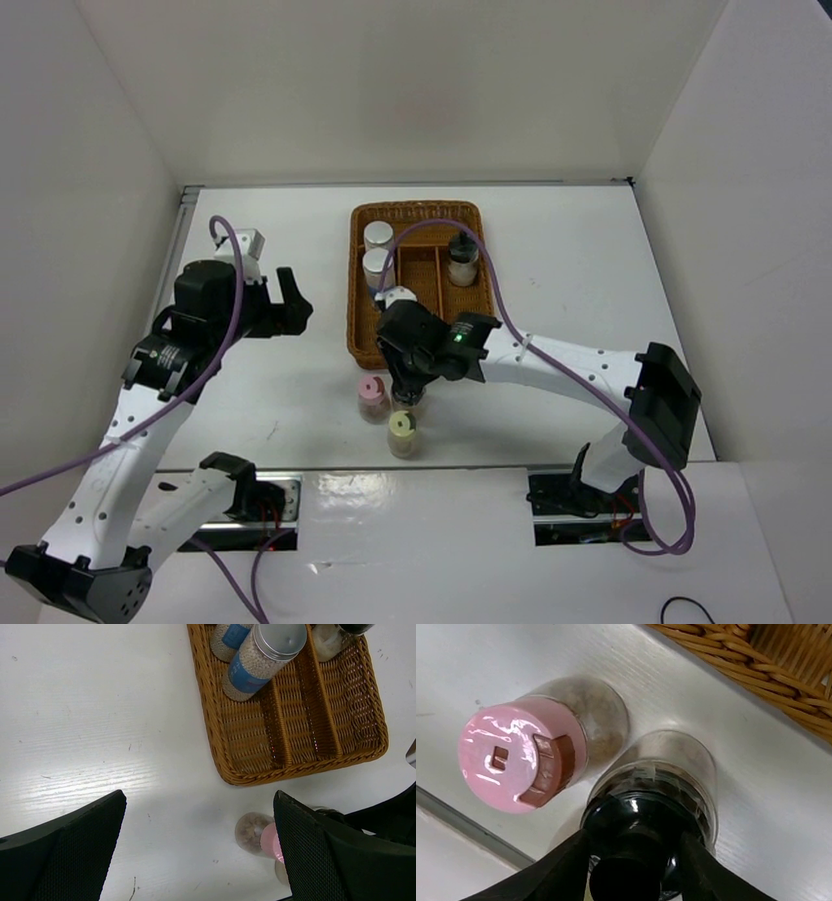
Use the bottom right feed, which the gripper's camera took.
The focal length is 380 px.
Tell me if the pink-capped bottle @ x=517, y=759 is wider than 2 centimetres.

yes

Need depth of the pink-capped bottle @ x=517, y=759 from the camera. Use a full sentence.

The camera is separated from the pink-capped bottle @ x=517, y=759 by 6 inches.

